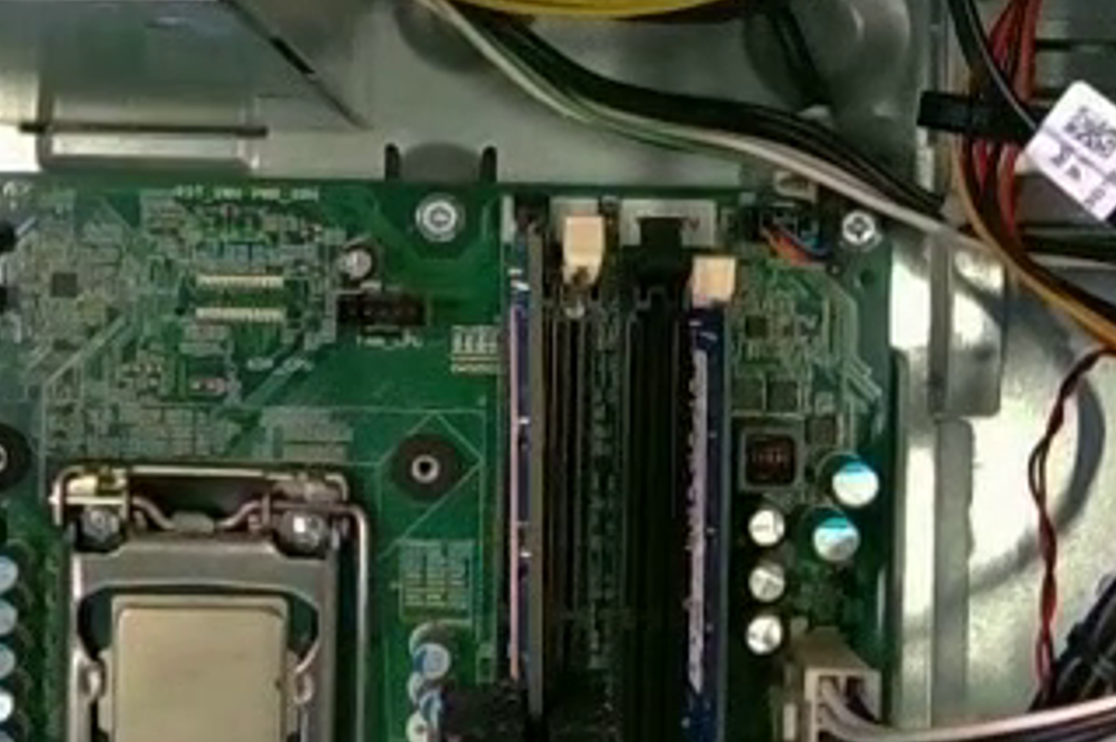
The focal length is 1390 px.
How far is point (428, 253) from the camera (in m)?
0.241
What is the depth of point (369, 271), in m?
0.230
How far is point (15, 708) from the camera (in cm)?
23.7
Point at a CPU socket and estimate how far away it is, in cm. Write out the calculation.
Location: (201, 568)
Opposite edges: (71, 660), (337, 655)
Span in the image = sqrt((337 - 71)^2 + (660 - 655)^2) = 266 px
Actual span ≈ 4.5 cm
Depth = focal length * actual span / span in the image = 1390 * 4.5 / 266 = 23.5 cm
